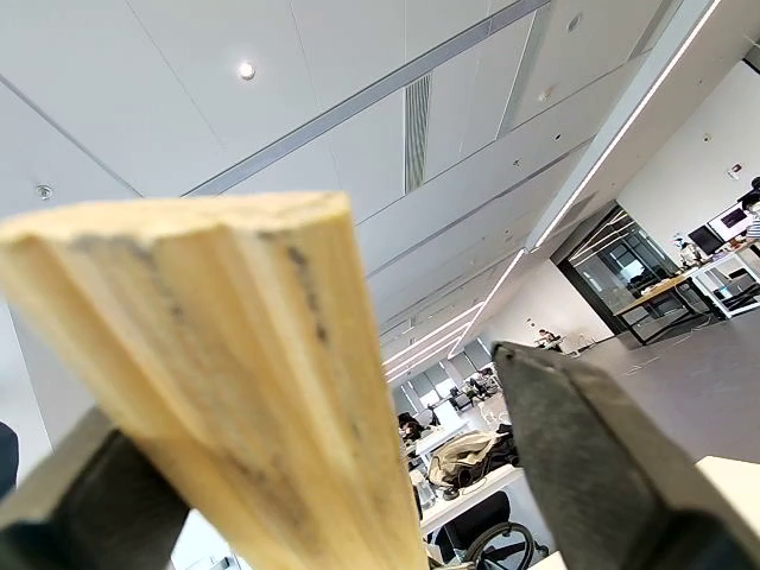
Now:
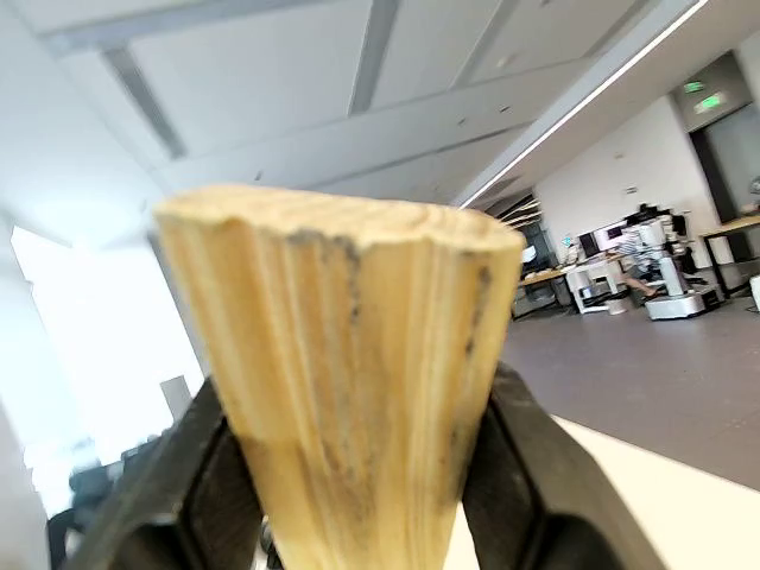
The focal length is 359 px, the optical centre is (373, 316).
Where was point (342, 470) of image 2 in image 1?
moved
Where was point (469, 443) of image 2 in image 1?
on the gripper
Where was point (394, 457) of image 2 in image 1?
moved
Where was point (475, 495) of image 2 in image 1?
on the gripper
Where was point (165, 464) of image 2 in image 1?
on the gripper
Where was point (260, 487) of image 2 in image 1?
on the gripper
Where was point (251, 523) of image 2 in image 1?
on the gripper
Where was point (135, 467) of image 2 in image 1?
on the gripper
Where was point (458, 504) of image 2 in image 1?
on the gripper
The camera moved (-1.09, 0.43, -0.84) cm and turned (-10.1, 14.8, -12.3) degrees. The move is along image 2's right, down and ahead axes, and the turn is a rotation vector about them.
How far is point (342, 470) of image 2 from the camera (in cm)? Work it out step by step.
In image 1: it moved, so can't triangulate
Depth ≈ 6.4 cm
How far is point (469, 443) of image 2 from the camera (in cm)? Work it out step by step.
In image 1: it moves with the camera, so can't triangulate
Depth ≈ 6.6 cm
